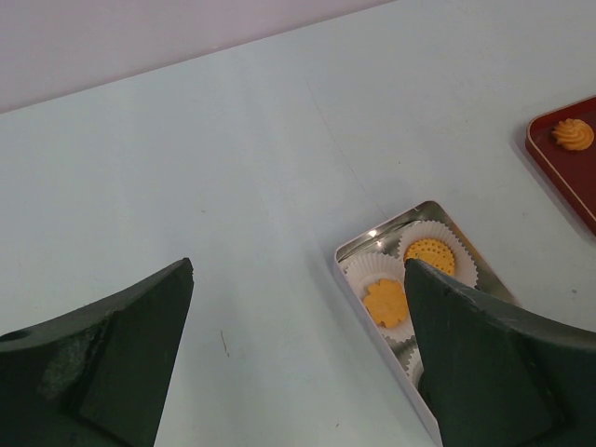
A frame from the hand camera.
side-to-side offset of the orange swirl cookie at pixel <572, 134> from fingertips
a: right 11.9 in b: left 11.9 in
a
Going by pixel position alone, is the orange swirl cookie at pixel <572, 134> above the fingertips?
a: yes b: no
a
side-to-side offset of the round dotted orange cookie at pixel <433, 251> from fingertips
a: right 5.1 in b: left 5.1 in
a
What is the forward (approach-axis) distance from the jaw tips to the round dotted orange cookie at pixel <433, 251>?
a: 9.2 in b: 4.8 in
b
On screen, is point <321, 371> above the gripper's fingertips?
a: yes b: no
b
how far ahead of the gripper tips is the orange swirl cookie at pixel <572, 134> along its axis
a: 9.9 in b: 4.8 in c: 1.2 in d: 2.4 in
a
